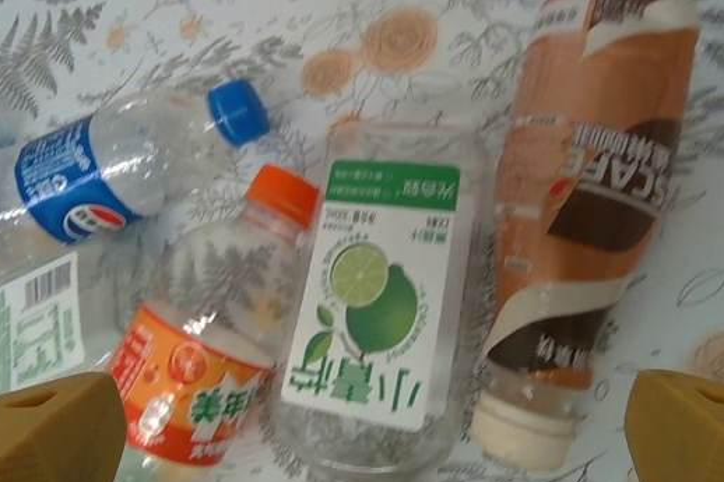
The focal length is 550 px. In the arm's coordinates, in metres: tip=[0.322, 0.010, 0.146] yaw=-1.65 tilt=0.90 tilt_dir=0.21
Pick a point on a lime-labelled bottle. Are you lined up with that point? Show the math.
Lime-labelled bottle: pixel (376, 312)
Going straight down, the gripper lands at: (478, 411)
Error right in the picture ≈ -0.031 m
Error up in the picture ≈ 0.033 m
Picture right, in the arm's axes = (cos(yaw), sin(yaw)) = (cos(-1.65), sin(-1.65)) = (-0.079, -0.997)
Picture up, in the arm's axes = (-sin(yaw), cos(yaw)) = (0.997, -0.079)
Move = error right × picture right + error up × picture up = -0.031 × (-0.079, -0.997) + 0.033 × (0.997, -0.079) = (0.035, 0.028) m
Goal = tip + move = (0.322, 0.010) + (0.035, 0.028) = (0.357, 0.038) m
Length of the move = √(0.035² + 0.028²) = 0.045 m
Lined up (within 0.02 m)? 0.045 ≥ 0.02, so no
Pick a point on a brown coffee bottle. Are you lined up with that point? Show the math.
Brown coffee bottle: pixel (594, 213)
Going straight down, the gripper lands at: (478, 411)
Error right in the picture ≈ 0.045 m
Error up in the picture ≈ 0.056 m
Picture right, in the arm's axes = (cos(yaw), sin(yaw)) = (cos(-1.65), sin(-1.65)) = (-0.079, -0.997)
Picture up, in the arm's axes = (-sin(yaw), cos(yaw)) = (0.997, -0.079)
Move = error right × picture right + error up × picture up = 0.045 × (-0.079, -0.997) + 0.056 × (0.997, -0.079) = (0.052, -0.049) m
Goal = tip + move = (0.322, 0.010) + (0.052, -0.049) = (0.374, -0.039) m
Length of the move = √(0.052² + (-0.049)²) = 0.071 m
Lined up (within 0.02 m)? 0.071 ≥ 0.02, so no
